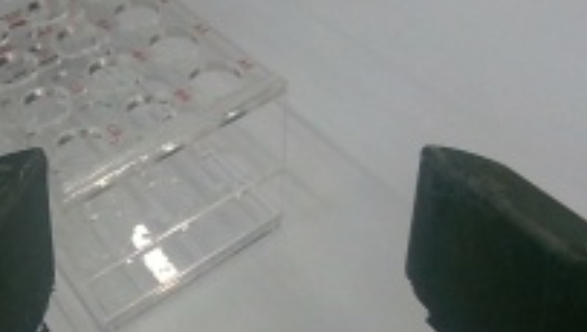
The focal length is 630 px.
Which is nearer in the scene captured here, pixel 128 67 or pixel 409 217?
pixel 128 67

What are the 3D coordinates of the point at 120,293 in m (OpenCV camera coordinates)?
(-0.063, 0.046, 0.220)

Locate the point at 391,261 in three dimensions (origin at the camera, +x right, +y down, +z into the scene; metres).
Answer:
(0.035, 0.035, 0.238)

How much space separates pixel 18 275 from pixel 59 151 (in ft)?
0.333

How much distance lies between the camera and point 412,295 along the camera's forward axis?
228 millimetres

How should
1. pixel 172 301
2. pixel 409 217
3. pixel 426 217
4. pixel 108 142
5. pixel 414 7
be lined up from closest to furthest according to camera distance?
pixel 426 217, pixel 108 142, pixel 172 301, pixel 409 217, pixel 414 7

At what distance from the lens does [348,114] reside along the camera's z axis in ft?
0.951

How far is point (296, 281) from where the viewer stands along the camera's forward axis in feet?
0.754

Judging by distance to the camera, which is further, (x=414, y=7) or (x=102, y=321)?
(x=414, y=7)

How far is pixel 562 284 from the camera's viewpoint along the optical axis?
0.077 metres

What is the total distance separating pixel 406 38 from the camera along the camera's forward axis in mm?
327

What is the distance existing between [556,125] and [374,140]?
0.077m

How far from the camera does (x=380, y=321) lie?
0.220 m

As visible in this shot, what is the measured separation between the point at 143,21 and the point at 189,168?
7.0 cm

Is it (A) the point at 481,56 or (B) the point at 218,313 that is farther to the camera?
(A) the point at 481,56

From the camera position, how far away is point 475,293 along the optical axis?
0.300 ft

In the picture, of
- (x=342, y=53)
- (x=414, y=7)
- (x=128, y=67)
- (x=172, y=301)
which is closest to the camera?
(x=128, y=67)

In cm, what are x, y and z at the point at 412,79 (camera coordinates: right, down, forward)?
(5.3, -4.0, 30.7)

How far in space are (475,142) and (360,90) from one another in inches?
2.20

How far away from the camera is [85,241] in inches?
9.19

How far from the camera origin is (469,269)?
0.305ft

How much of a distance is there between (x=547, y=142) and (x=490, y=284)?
21.0 centimetres

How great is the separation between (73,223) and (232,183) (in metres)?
0.067
